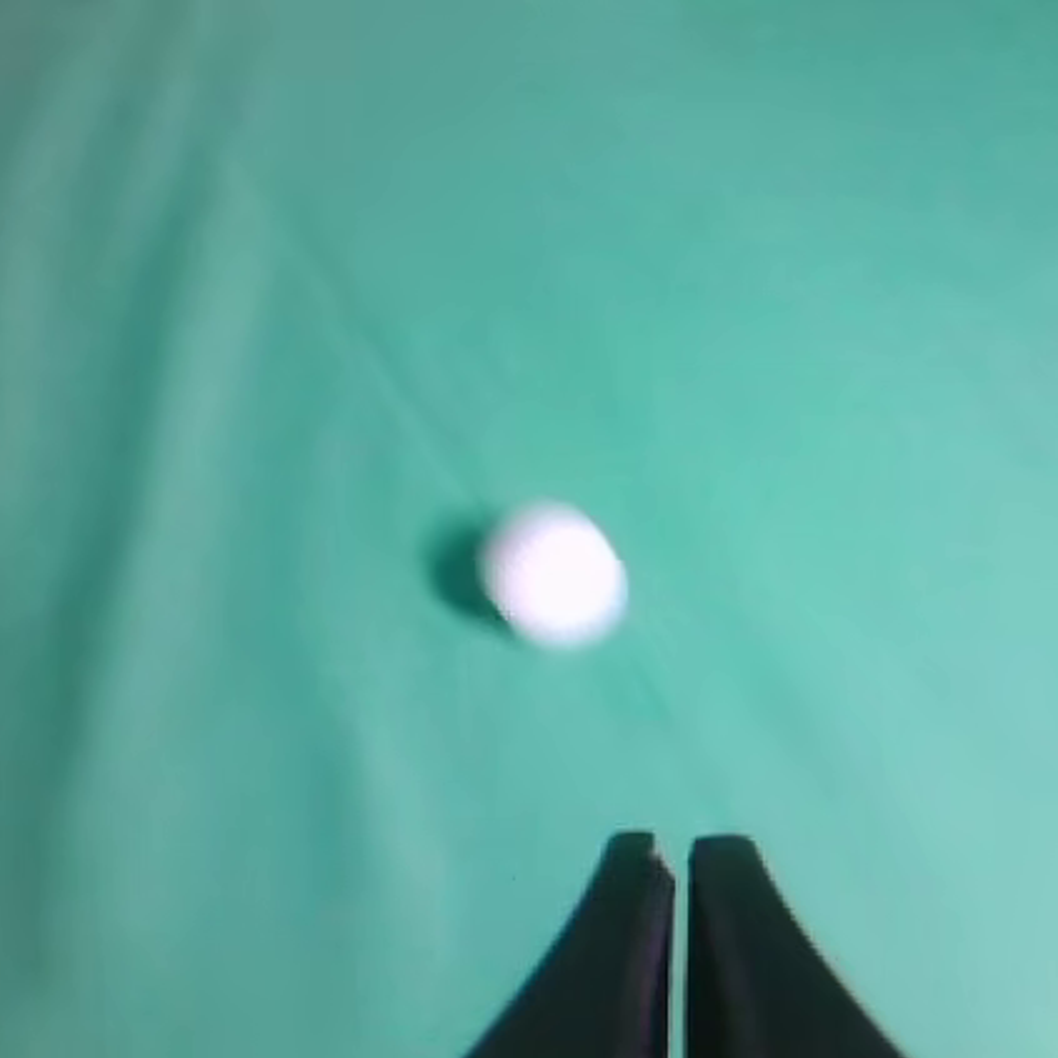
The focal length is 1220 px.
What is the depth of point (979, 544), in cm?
40.6
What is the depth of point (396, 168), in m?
0.485
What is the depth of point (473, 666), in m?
0.408
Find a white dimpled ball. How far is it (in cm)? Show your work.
Position in the image: (551, 569)
Endpoints: (512, 515), (594, 638)
Apparent size = sqrt((594 - 512)^2 + (638 - 515)^2) = 148 px
Real size ≈ 4.9 cm
Distance from the camera = focal length * real size / apparent size = 1220 * 4.9 / 148 = 40.4 cm
